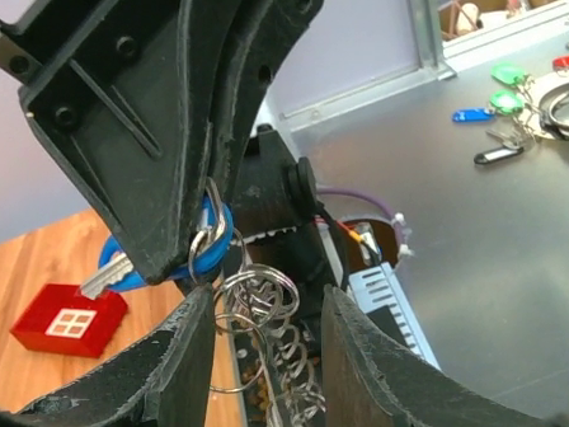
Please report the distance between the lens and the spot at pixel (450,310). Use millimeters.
Estimated at 433 millimeters.
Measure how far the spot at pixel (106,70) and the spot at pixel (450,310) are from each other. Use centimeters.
Around 34.2 centimeters, point to point.
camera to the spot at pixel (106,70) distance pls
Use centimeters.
About 17.5 centimeters.
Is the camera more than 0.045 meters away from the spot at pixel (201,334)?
Yes
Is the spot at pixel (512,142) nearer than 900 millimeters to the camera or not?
Yes
